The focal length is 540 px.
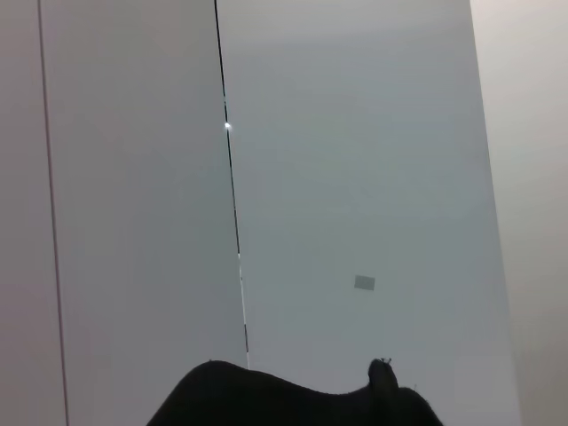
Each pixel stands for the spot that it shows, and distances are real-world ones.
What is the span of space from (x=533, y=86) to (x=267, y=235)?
1.266 m

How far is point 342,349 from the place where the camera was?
2.826 ft

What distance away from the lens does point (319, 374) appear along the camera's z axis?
86.9 cm

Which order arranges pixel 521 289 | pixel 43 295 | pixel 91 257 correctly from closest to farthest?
pixel 43 295
pixel 91 257
pixel 521 289

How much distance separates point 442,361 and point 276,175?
1.286 ft

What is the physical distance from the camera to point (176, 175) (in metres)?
0.753

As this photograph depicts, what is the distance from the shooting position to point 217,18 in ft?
3.113

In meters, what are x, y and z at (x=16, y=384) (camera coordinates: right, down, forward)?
(-0.218, 0.141, 0.454)

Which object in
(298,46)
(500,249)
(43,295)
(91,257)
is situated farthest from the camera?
(298,46)

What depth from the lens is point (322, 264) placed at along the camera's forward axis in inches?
34.58

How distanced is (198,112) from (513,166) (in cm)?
130.0

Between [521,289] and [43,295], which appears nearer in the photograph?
[43,295]

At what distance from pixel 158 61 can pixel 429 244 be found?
0.479m

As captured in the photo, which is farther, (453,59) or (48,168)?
(453,59)

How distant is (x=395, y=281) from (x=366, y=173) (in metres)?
0.177

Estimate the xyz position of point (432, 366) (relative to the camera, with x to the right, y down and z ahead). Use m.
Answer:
(0.233, 0.229, 0.822)

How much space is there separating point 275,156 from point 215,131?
109mm

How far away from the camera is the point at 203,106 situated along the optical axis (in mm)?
865

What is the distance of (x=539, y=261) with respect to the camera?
1.771 m

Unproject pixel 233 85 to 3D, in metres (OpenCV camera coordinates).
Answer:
(-0.077, -0.226, 0.939)

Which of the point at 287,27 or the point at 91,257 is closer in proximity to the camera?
the point at 91,257

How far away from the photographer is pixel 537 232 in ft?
5.818

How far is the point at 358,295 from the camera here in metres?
0.859
